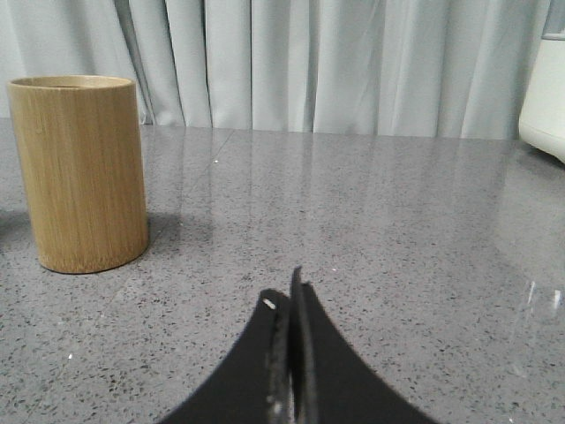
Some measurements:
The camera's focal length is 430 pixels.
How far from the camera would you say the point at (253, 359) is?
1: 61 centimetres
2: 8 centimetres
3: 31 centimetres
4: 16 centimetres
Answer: 2
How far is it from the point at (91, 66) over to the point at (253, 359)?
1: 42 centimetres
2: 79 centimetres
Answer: 2
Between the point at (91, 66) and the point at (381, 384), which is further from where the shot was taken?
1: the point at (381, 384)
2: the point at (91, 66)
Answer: 2
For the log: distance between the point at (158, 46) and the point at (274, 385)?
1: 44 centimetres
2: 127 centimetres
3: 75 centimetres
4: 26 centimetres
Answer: 3
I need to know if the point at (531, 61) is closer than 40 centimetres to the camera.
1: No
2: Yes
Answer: 1
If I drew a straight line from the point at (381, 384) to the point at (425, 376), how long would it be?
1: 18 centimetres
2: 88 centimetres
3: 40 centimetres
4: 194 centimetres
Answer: 1
